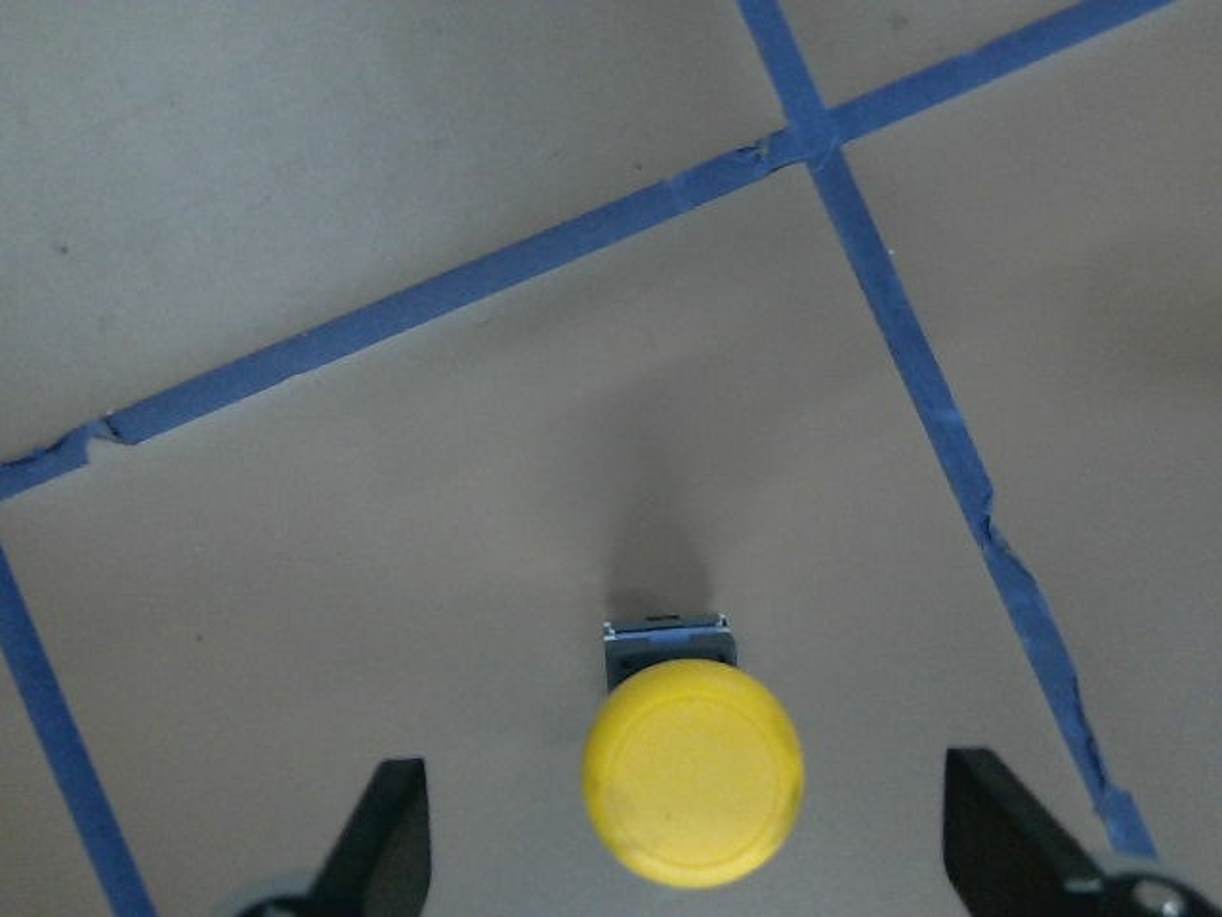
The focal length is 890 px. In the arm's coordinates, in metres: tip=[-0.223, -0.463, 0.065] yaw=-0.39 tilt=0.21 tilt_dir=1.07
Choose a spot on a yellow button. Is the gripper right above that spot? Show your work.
Yellow button: at (694, 753)
Where the gripper would land: (680, 778)
Gap right in the picture ≈ 0.001 m
Gap up in the picture ≈ 0.007 m
Picture right, in the arm's axes = (cos(yaw), sin(yaw)) = (cos(-0.39), sin(-0.39)) = (0.925, -0.380)
Picture up, in the arm's axes = (-sin(yaw), cos(yaw)) = (0.380, 0.925)
Move = gap right · picture right + gap up · picture up = 0.001 · (0.925, -0.380) + 0.007 · (0.380, 0.925) = (0.004, 0.006) m
New position = tip + move = (-0.223, -0.463) + (0.004, 0.006) = (-0.219, -0.457) m
Length of the move = √(0.004² + 0.006²) = 0.007 m
Lined up (within 0.02 m)? 0.007 < 0.02, so yes
